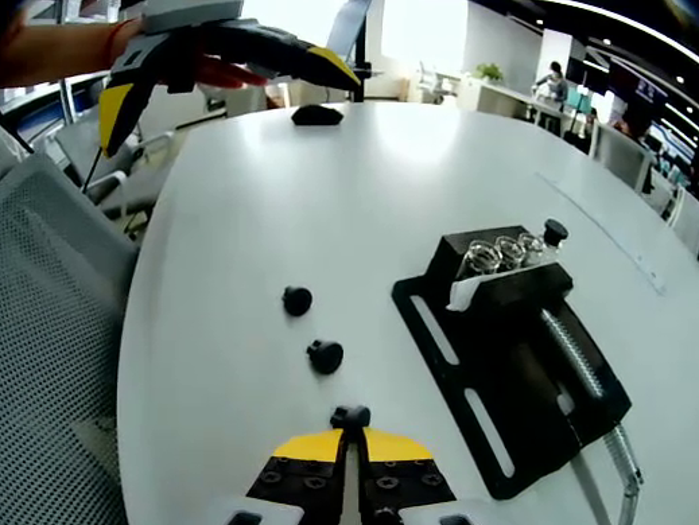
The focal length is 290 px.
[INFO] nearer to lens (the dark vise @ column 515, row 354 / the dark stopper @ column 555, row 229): dark vise
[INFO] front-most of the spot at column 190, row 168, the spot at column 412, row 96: spot at column 190, row 168
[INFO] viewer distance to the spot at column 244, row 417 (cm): 12.4
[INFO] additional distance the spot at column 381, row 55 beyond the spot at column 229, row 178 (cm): 337.4
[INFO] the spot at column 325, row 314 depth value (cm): 17.6
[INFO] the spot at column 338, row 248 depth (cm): 22.3
